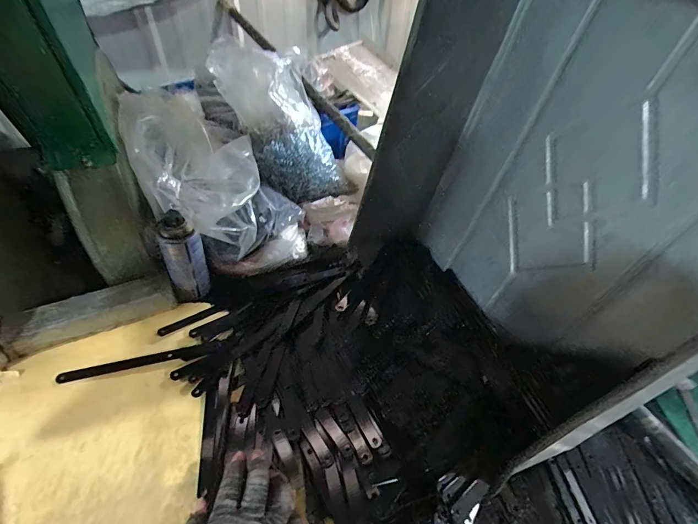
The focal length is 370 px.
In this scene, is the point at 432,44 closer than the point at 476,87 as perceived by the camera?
Yes

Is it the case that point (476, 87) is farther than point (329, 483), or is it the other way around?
point (476, 87)

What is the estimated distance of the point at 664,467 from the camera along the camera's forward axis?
469mm

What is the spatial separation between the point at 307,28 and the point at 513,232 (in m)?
0.942

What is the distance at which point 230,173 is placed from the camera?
1.908 feet

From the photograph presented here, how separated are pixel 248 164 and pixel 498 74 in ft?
1.276

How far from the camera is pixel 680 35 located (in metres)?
0.313

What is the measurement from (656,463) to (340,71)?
3.006 feet

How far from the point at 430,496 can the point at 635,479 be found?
0.259 metres

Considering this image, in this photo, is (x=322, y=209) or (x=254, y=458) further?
(x=322, y=209)

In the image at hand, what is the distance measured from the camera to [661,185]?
0.341 metres

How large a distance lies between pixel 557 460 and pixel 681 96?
15.95 inches

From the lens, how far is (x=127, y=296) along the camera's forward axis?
556 mm

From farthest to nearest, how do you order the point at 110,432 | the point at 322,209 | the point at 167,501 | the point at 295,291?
the point at 322,209 → the point at 295,291 → the point at 110,432 → the point at 167,501

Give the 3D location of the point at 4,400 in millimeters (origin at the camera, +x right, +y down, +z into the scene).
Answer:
(-435, 175, 467)

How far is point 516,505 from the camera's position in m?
0.424

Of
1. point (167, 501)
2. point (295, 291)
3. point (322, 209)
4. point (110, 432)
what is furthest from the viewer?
point (322, 209)

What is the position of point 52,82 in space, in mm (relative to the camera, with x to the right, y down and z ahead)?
(-304, -183, 378)

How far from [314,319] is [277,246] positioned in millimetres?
149

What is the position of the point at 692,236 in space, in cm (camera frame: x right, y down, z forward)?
(30.5, -2.3, 32.7)

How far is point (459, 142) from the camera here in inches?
21.64

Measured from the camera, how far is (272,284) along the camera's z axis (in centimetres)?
62.4

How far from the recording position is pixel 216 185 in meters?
0.566
